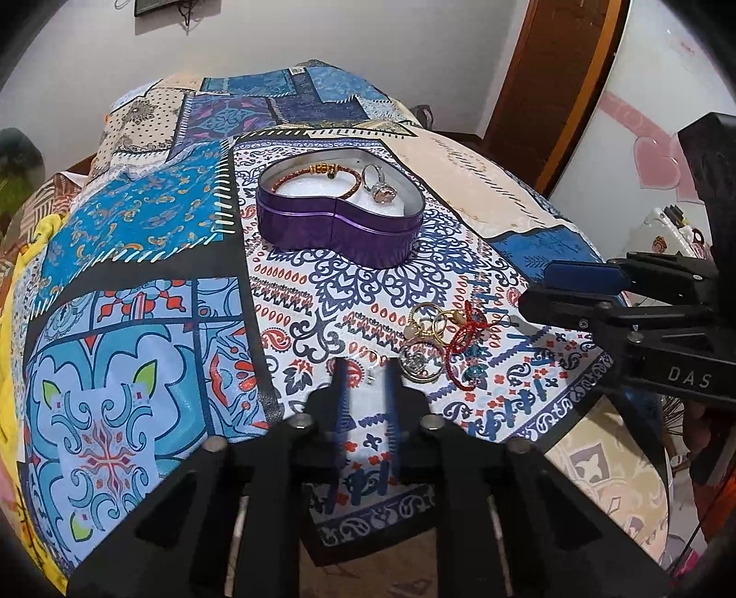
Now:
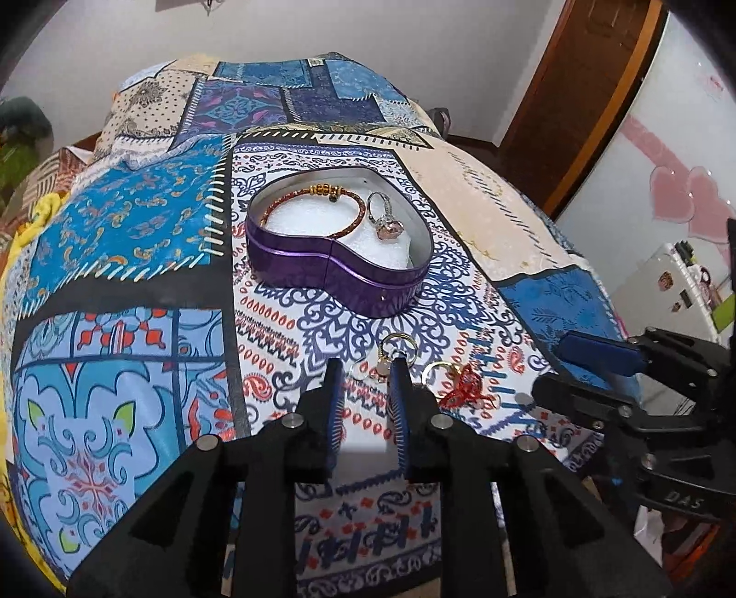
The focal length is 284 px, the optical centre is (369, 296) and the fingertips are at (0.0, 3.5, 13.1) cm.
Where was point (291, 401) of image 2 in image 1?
[310, 348]
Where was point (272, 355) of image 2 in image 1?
[288, 309]
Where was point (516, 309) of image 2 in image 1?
[509, 259]
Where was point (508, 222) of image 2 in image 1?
[494, 192]
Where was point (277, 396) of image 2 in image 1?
[296, 345]
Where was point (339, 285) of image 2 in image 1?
[344, 244]
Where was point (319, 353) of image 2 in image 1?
[331, 300]
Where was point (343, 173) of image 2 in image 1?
[337, 154]
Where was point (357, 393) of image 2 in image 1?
[372, 332]
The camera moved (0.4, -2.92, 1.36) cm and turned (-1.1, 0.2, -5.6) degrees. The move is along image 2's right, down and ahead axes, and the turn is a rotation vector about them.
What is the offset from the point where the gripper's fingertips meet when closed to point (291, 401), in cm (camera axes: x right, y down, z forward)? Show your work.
In image 1: (310, 348)
Lens distortion: too large to triangulate
Depth ≈ 11.5 cm
Right of the camera ≈ -3.4 cm
Down from the camera ≈ 4.6 cm
From the fingertips = (right, down, depth) − fingertips = (-3.4, 4.6, 11.5) − (0.0, 3.5, 13.1) = (-3.4, 1.1, -1.6) cm
If I closed now, would that point be between the fingertips? maybe
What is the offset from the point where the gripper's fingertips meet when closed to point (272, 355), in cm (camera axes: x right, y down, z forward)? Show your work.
In image 1: (288, 309)
Lens distortion: too large to triangulate
Depth ≈ 12.8 cm
Right of the camera ≈ -4.6 cm
Down from the camera ≈ 2.8 cm
From the fingertips = (right, down, depth) − fingertips = (-4.6, 2.8, 12.8) − (0.0, 3.5, 13.1) = (-4.6, -0.7, -0.3) cm
If I closed now, would that point be between the fingertips? maybe
